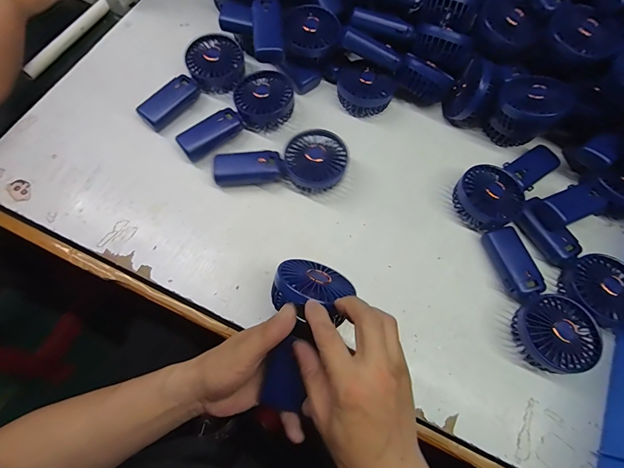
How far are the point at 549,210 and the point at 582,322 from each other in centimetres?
14.2

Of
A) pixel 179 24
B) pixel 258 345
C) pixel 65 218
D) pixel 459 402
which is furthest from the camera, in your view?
pixel 179 24

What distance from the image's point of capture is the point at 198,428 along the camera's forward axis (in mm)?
516

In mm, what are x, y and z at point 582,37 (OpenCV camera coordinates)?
(356, -259, 458)

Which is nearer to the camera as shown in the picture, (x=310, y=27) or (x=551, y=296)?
(x=551, y=296)

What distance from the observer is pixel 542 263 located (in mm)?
482

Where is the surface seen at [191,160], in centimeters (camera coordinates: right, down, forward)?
(-17.0, -10.4, 49.3)

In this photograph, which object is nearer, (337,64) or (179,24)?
(337,64)

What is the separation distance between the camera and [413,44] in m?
0.518

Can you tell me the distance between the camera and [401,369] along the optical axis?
269mm

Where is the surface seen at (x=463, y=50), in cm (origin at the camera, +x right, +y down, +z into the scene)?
(22.2, -26.8, 50.8)

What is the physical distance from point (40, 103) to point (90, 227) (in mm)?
240

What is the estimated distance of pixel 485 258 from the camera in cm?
46.6

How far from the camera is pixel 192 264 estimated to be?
0.448 metres

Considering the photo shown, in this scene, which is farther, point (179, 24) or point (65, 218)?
point (179, 24)

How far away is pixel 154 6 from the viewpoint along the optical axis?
0.636 m

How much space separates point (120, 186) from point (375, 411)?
1.440ft

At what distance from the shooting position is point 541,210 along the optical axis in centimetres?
46.7

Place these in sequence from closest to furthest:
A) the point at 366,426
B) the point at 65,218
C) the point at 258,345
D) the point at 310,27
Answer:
1. the point at 366,426
2. the point at 258,345
3. the point at 65,218
4. the point at 310,27

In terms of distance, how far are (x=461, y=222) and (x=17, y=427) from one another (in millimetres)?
557

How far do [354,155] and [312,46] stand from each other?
0.167m

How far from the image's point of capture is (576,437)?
0.392 meters

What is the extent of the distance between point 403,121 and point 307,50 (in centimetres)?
18.5
